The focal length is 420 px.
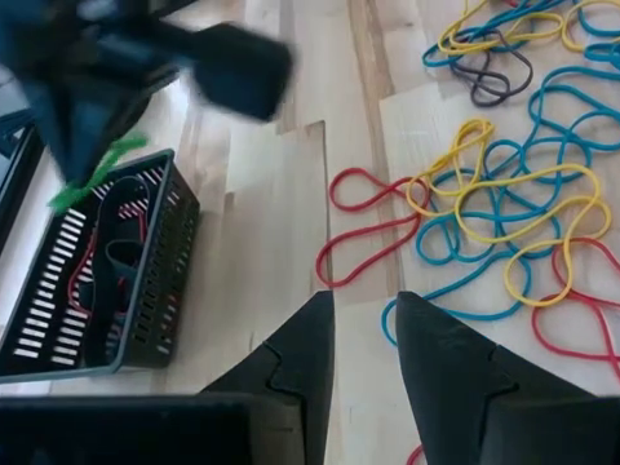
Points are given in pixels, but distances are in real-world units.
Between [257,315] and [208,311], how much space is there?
40 mm

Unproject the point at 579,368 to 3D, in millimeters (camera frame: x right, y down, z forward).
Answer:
(120, 61, 179)

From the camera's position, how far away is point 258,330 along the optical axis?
0.854 feet

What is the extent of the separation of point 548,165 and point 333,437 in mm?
188

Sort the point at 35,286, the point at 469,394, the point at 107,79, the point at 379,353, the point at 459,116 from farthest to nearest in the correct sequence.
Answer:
the point at 35,286, the point at 459,116, the point at 379,353, the point at 107,79, the point at 469,394

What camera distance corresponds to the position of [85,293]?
0.997 ft

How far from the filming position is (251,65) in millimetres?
167

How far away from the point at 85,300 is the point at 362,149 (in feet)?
0.74

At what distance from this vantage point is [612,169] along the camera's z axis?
213 mm

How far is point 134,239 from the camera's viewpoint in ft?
1.04

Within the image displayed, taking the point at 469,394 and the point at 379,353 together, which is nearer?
the point at 469,394

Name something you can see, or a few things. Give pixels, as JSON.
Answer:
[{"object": "rubber bands", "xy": [518, 194]}]

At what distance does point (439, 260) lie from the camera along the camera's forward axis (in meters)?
0.23

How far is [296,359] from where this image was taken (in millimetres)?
68

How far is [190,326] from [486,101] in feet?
0.81

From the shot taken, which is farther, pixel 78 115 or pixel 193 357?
pixel 193 357

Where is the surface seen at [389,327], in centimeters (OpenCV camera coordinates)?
(4.3, 5.2, 22.6)

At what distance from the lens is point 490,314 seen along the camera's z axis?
20.5 centimetres
